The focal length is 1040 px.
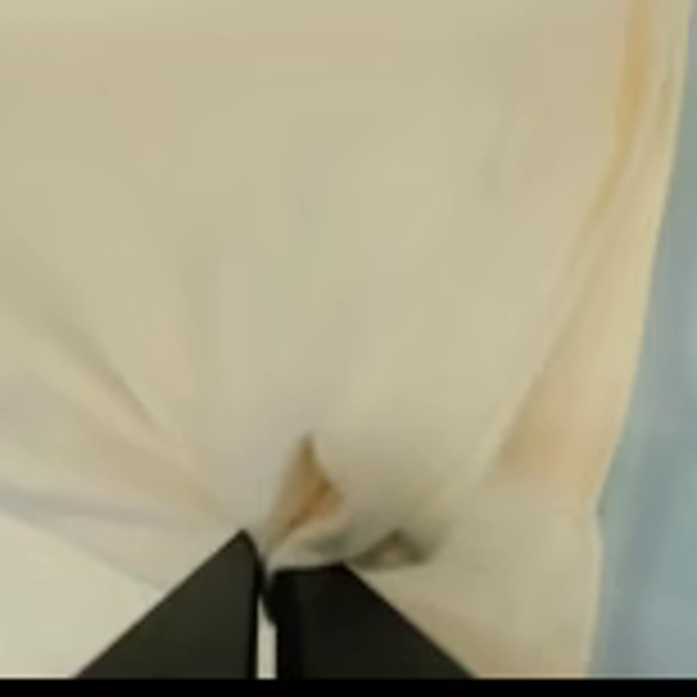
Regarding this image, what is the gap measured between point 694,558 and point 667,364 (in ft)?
0.15

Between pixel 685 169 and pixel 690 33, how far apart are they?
0.084 feet

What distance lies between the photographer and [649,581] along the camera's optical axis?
24.7cm

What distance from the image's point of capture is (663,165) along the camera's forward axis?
21.3cm

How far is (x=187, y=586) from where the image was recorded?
0.16 m

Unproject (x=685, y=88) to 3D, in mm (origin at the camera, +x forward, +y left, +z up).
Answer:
(205, -64, 50)

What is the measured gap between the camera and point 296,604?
16.0 centimetres

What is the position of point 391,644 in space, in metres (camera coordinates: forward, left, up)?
(0.141, -0.006, -0.040)

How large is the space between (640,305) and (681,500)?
0.05 metres

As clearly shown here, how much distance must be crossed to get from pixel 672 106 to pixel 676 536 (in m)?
0.10

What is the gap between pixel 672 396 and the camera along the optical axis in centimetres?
22.9

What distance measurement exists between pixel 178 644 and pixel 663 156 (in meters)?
0.14

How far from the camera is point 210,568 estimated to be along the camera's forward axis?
170 millimetres

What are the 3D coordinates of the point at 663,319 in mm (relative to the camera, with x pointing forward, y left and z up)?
(224, -65, 6)

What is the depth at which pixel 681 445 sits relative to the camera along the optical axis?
232 millimetres

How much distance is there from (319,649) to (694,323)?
118mm

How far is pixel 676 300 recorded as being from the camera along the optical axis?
0.22m

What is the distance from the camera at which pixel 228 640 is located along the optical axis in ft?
0.47
